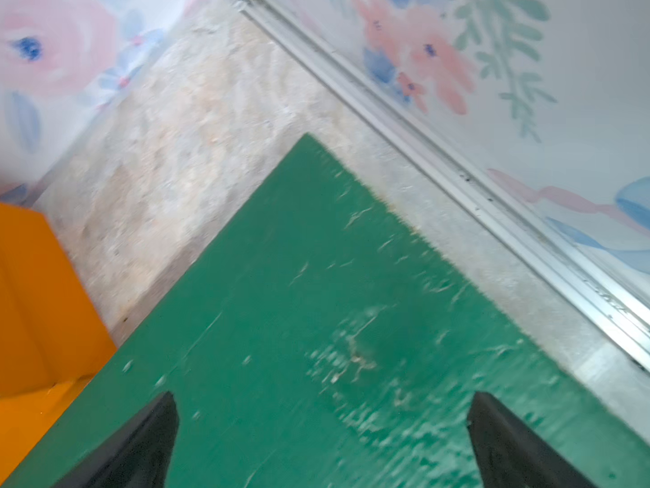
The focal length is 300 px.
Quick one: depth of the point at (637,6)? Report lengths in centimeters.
12.1 centimeters
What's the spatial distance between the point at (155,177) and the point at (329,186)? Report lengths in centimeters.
28.7 centimeters
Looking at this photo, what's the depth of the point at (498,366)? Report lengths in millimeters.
154 millimeters
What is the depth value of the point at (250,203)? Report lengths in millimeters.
206 millimeters
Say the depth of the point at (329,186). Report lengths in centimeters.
19.5 centimeters
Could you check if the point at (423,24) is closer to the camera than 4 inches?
no
